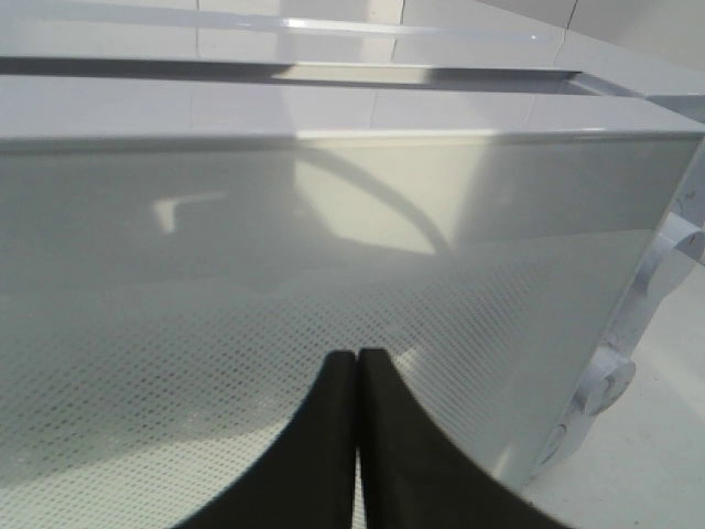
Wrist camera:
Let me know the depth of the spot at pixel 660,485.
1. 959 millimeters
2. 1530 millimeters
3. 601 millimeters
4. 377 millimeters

4

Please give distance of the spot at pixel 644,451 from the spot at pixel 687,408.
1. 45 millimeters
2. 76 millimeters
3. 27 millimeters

2

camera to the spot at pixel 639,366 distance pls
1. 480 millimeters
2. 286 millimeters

1

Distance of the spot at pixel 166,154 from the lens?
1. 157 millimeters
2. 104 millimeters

2

